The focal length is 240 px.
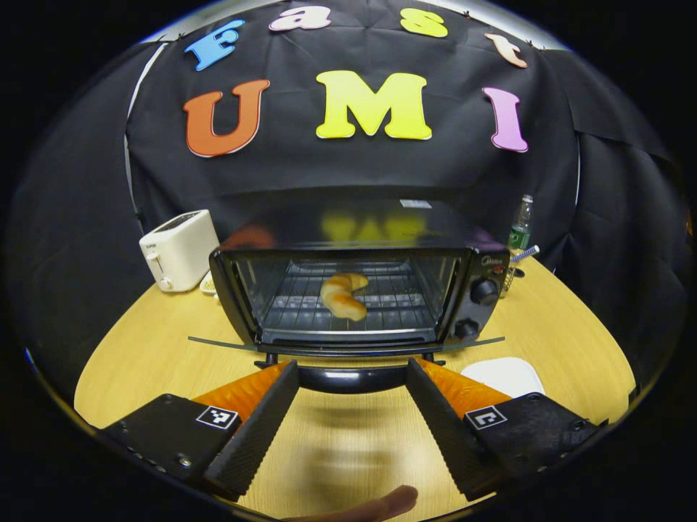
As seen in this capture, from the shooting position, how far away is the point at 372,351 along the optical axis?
272 millimetres

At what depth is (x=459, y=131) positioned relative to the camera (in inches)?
19.76

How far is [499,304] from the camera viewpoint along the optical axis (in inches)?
13.90

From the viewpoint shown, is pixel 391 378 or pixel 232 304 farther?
pixel 232 304

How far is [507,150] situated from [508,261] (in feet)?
1.982

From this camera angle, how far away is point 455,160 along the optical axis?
0.546 meters

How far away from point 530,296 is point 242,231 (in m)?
0.522

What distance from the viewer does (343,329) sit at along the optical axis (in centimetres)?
28.3

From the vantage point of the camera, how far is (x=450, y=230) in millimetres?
232

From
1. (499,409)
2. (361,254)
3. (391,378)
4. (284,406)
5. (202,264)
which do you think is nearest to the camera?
(499,409)

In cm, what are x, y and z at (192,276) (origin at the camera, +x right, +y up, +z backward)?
(-34.1, -3.6, -42.1)

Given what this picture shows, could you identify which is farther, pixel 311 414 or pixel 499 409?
pixel 311 414

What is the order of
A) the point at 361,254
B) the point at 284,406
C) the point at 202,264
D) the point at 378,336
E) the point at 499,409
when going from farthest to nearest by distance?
1. the point at 202,264
2. the point at 378,336
3. the point at 361,254
4. the point at 284,406
5. the point at 499,409

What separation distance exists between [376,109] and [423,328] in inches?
23.40

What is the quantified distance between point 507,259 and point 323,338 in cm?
23.6

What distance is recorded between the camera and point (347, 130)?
1.698 ft

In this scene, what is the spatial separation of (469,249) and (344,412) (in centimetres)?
23.9

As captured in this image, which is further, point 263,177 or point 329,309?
point 263,177

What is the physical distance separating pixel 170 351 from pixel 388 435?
354mm

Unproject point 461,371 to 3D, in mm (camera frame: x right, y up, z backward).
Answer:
(147, -164, -245)

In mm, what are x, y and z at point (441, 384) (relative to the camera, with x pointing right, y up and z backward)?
(48, -74, -99)

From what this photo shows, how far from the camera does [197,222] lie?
45.0cm

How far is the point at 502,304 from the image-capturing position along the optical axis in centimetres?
35.3
